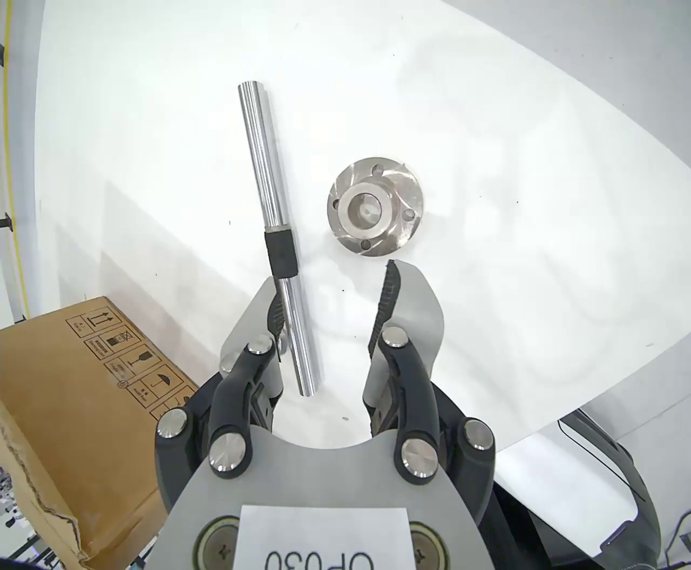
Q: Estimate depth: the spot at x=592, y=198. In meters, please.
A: about 0.11 meters
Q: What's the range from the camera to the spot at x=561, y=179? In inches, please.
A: about 4 inches
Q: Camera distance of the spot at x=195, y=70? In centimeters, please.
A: about 18 centimeters
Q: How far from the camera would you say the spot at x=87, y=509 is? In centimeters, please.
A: about 17 centimeters
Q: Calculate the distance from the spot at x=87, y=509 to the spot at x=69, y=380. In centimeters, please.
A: about 12 centimeters
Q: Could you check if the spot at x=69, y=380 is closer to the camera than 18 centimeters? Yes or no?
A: no
